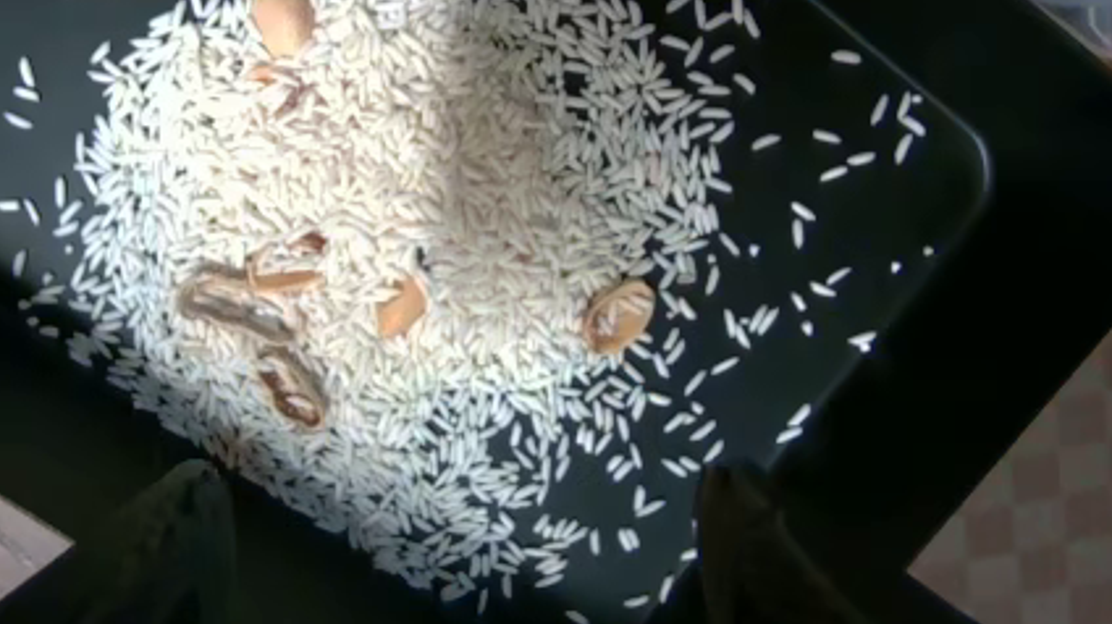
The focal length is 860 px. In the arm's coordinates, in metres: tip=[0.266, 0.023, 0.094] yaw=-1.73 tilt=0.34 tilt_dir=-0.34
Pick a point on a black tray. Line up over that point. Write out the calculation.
Black tray: at (1060, 253)
Going straight down, the gripper lands at: (428, 299)
Gap right in the image ≈ 0.131 m
Gap up in the image ≈ 0.014 m
Image right, in the arm's axes = (cos(yaw), sin(yaw)) = (cos(-1.73), sin(-1.73)) = (-0.159, -0.987)
Image up, in the arm's axes = (-sin(yaw), cos(yaw)) = (0.987, -0.159)
Move = gap right × image right + gap up × image up = 0.131 × (-0.159, -0.987) + 0.014 × (0.987, -0.159) = (-0.007, -0.132) m
Goal = tip + move = (0.266, 0.023) + (-0.007, -0.132) = (0.259, -0.109) m
Distance to move = √((-0.007)² + (-0.132)²) = 0.132 m
Lined up before moving (within 0.02 m)? 0.132 ≥ 0.02, so no
